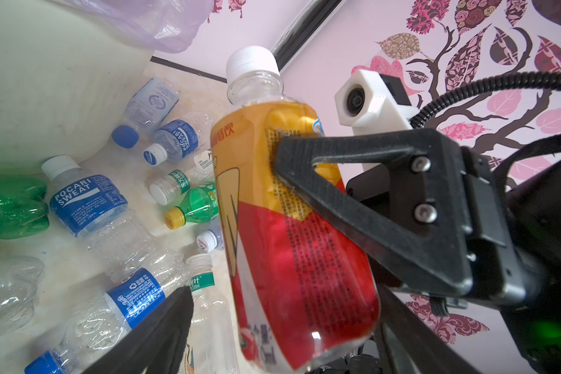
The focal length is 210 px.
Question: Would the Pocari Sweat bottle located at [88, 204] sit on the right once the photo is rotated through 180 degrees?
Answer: Yes.

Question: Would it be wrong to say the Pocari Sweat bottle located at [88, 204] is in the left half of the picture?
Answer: No.

